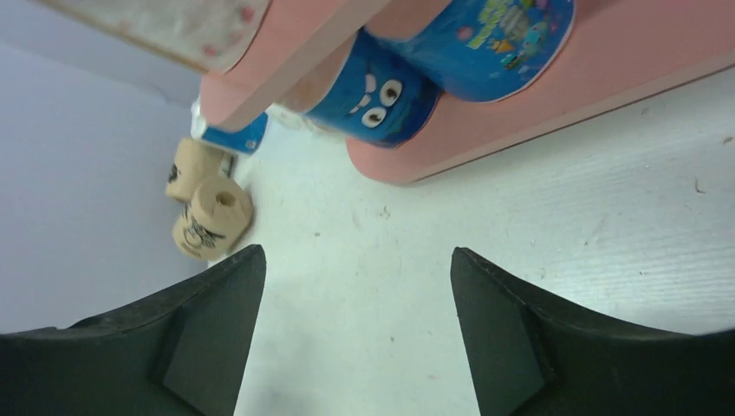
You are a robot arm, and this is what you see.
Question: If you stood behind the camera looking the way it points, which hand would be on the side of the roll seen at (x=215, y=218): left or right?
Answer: Left

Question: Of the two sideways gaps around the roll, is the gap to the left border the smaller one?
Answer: Yes

